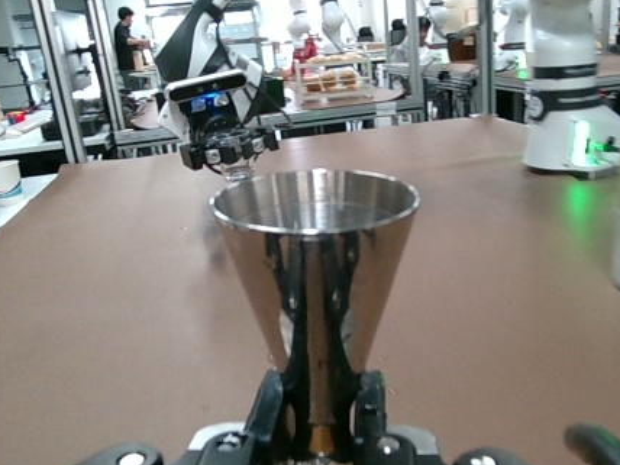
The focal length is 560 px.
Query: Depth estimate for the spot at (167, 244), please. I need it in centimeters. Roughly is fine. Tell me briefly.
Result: I'd estimate 85 centimeters.
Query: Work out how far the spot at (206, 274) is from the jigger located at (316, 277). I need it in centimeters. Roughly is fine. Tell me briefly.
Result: Estimated: 62 centimeters.
